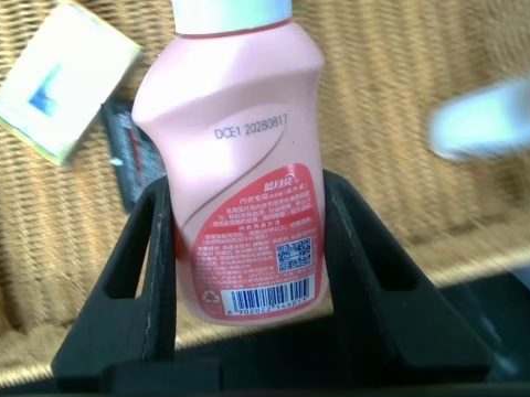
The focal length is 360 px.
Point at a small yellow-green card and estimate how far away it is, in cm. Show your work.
Location: (63, 81)
Endpoints: (21, 139), (103, 21)
Size in the image = √((103 − 21)² + (139 − 21)²) = 144 px
Real size ≈ 9.6 cm
Depth = focal length × real size / size in the image = 360 × 9.6 / 144 = 24.0 cm
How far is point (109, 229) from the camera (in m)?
0.256
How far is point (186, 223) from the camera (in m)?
0.102
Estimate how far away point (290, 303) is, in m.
0.105
